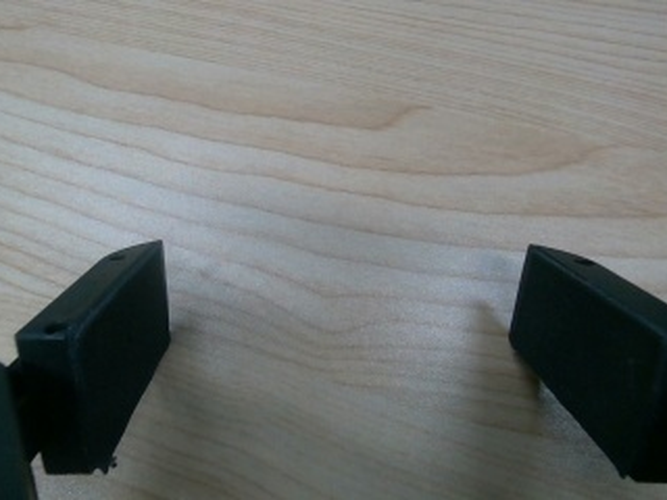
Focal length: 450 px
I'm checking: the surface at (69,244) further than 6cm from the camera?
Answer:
yes
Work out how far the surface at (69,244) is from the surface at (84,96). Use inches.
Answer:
Approximately 2in.
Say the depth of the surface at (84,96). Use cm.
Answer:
About 13cm.
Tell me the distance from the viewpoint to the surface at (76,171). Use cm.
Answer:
Roughly 12cm.
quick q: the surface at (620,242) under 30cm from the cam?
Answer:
yes
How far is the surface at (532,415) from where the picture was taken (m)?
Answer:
Around 0.10m.
